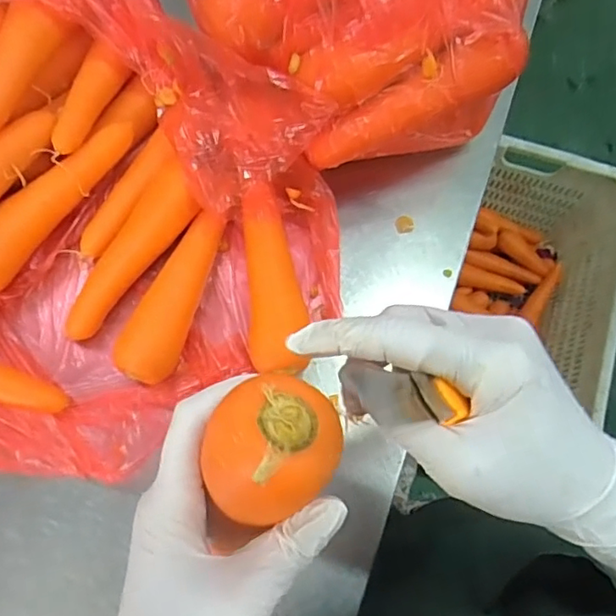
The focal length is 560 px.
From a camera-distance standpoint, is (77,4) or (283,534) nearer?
(283,534)

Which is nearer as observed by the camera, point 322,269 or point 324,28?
point 324,28

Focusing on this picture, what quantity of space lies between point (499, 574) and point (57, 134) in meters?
0.47

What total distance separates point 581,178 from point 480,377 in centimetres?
98.8

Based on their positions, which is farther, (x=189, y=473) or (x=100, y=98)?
(x=100, y=98)

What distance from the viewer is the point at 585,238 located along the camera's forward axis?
1.12 meters

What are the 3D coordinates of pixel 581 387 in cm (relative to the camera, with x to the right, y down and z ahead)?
(48.9, 14.2, 100.4)

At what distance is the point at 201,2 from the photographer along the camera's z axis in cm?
39.1

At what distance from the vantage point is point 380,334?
0.685ft

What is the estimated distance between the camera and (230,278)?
0.47m

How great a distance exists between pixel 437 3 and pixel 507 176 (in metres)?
0.78

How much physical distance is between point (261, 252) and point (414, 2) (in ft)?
0.67

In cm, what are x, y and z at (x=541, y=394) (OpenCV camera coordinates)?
(8.4, 3.1, 20.1)

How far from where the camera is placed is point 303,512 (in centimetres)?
22.3

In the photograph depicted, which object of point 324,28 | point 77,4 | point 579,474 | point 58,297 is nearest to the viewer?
point 579,474

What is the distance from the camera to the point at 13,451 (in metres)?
0.43

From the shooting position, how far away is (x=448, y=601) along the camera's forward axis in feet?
1.35

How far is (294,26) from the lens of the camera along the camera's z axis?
1.255 ft

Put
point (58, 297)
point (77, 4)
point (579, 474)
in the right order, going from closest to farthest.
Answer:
point (579, 474), point (77, 4), point (58, 297)

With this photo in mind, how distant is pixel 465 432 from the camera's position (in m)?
0.20

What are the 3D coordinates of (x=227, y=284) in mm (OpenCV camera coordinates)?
(-68, -20, 472)

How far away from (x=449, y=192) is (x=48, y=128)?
33.5cm

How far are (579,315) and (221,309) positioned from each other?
0.85m
